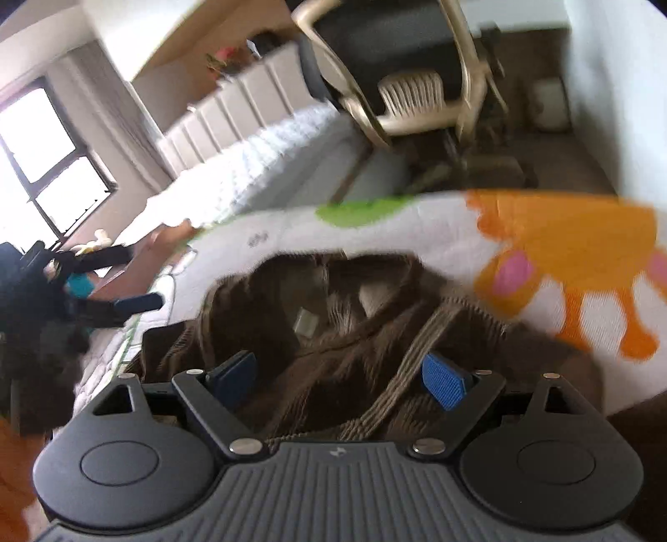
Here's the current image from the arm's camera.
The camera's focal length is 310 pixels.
Along the camera's viewing axis, the white cartoon-print bedsheet at 417,234 is 0.249 m out.
Along the camera's viewing axis, the beige plastic chair at 413,100 is 0.780 m out.
Along the camera's viewing axis, the white quilted cover at 267,163 is 0.792 m out.
